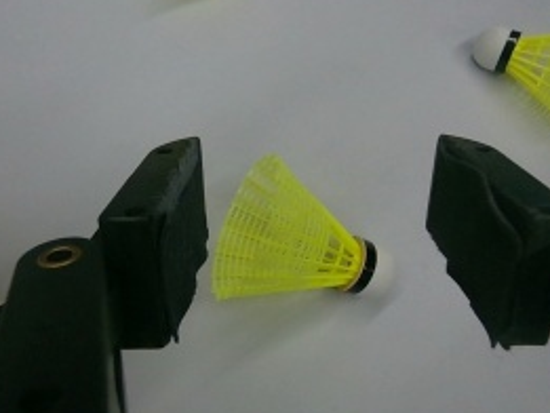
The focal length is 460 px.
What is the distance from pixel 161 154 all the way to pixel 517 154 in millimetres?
247

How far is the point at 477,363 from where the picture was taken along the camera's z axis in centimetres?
22.6

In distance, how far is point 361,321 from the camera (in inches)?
8.80

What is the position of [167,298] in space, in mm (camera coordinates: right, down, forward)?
(-19, 16, 81)

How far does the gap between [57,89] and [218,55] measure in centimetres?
8.8

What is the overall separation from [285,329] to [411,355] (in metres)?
0.06

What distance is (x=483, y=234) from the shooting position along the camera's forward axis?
8.6cm

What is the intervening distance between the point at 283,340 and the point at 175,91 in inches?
5.63

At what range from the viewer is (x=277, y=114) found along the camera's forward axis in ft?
0.84

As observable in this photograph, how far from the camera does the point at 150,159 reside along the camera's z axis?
9.9 cm

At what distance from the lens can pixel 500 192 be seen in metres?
0.08

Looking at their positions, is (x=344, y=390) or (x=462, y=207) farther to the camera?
(x=344, y=390)

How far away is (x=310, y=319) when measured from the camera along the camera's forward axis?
8.66 inches

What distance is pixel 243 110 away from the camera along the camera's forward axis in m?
0.25

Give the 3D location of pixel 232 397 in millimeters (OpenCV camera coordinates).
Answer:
(-18, 83, 203)

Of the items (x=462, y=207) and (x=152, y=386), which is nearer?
(x=462, y=207)

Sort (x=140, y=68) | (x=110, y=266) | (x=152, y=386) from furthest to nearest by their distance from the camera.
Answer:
(x=140, y=68)
(x=152, y=386)
(x=110, y=266)
